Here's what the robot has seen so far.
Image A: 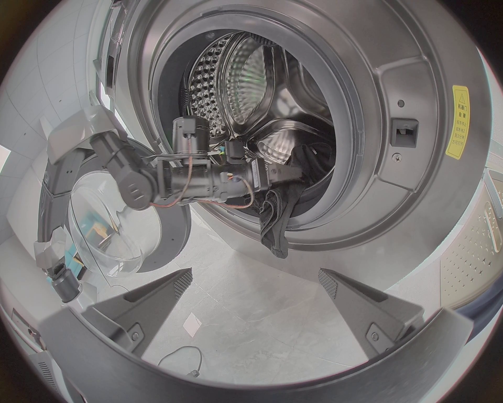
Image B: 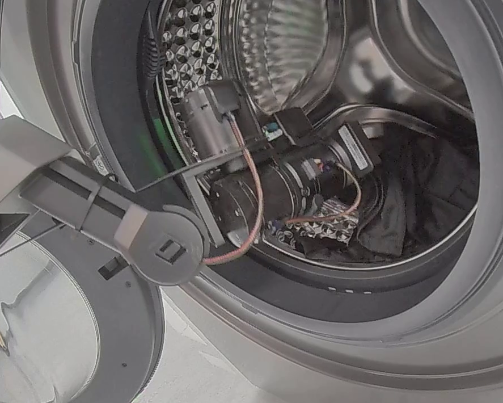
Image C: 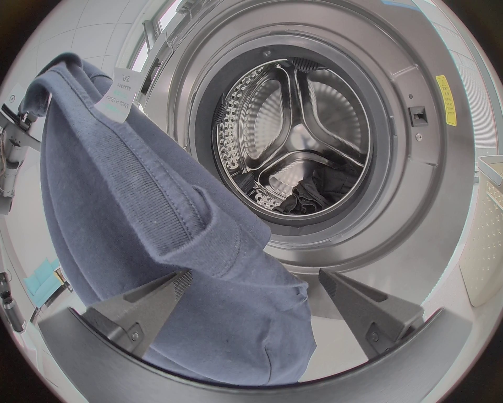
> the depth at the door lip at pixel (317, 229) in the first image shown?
18.7 cm
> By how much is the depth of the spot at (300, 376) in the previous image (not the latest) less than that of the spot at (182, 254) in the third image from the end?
41.5 cm
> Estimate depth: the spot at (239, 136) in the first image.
50.5 cm
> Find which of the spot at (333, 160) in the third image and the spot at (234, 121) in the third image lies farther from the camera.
the spot at (234, 121) in the third image
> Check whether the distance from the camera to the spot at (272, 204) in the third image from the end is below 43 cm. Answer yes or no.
yes
